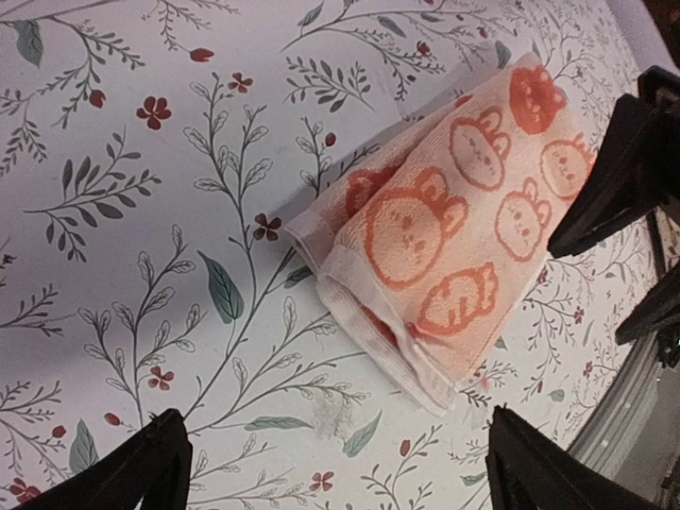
Please tell me the depth of the point at [152, 302] as seen from the camera. (in mm) About 146 mm.
Please tell me the depth of the point at [485, 97] as seen from the camera. (in mm) About 213 mm.
Please tell me the depth of the point at [511, 420] as seen from the camera. (in mm) About 81 mm.
